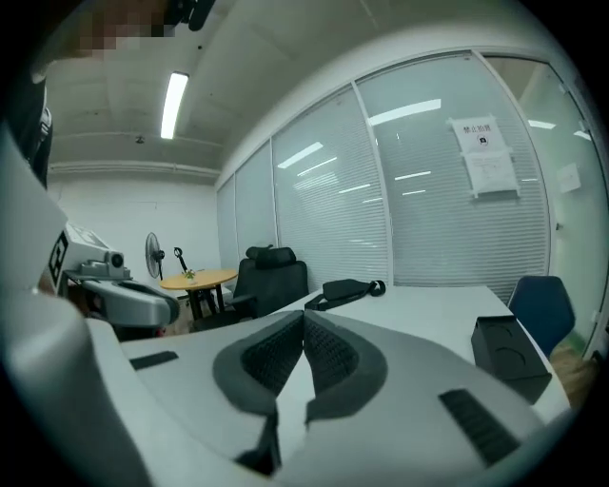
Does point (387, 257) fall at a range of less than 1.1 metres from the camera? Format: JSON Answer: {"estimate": true}
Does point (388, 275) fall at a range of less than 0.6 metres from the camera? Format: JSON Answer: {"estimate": false}
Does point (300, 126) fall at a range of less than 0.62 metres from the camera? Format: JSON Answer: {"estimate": false}
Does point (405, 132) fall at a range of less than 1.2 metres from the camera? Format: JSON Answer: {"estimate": true}
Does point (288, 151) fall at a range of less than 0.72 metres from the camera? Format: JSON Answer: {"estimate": false}
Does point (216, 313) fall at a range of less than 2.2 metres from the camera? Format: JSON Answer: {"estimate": true}
